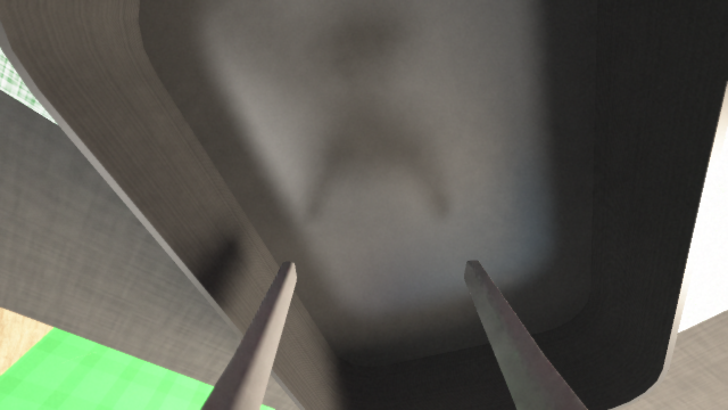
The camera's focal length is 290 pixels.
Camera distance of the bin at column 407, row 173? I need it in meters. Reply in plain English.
0.14 m, roughly.
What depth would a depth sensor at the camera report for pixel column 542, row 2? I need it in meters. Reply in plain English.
It's 0.11 m away.
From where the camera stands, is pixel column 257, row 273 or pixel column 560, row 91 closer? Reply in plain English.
Pretty sure it's pixel column 560, row 91.
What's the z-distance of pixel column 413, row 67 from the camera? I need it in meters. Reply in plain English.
Close to 0.12 m.
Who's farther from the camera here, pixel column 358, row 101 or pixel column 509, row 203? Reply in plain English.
Farther: pixel column 509, row 203
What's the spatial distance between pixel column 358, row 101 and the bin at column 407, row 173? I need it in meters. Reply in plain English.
~0.04 m
